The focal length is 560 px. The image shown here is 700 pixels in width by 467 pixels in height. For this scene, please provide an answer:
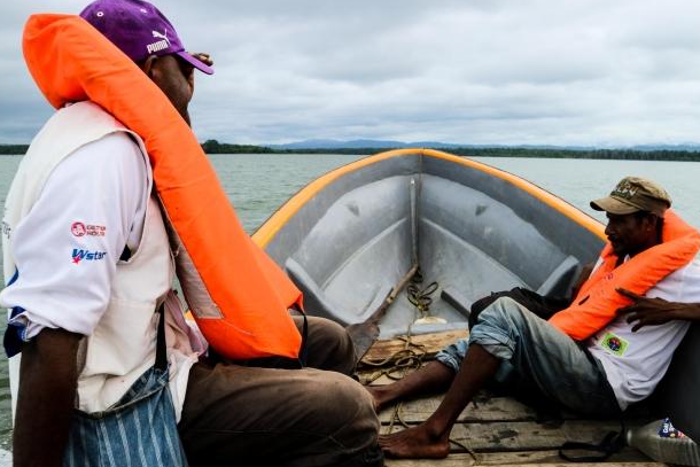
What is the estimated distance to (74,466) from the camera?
1131 mm

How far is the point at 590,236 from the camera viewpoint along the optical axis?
3.53 meters

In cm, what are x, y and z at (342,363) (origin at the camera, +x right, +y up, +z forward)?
(-3, -48, 206)

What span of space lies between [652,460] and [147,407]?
2.00m

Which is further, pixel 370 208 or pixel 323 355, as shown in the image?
pixel 370 208

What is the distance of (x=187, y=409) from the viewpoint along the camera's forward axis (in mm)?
1323

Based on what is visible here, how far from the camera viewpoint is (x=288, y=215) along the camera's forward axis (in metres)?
3.77

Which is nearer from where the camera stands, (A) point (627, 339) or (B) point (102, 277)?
(B) point (102, 277)

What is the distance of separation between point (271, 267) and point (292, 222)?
184cm

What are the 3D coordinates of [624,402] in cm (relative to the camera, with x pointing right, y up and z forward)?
(119, -73, 237)

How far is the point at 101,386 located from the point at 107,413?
0.19ft

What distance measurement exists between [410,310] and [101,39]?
145 inches

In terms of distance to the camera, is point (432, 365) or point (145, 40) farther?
point (432, 365)

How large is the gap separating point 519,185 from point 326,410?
148 inches

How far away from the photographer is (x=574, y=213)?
12.5ft

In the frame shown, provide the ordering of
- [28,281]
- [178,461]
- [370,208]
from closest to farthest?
[28,281] → [178,461] → [370,208]

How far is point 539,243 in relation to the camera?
13.6 ft

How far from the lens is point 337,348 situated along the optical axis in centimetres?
206

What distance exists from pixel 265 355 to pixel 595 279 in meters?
1.90

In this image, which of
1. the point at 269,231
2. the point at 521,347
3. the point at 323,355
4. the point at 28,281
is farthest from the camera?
the point at 269,231

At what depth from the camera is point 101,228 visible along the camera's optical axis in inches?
40.9

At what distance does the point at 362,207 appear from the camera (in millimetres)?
4951

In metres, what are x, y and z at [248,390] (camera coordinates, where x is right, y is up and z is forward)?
(-0.24, -0.38, 1.34)
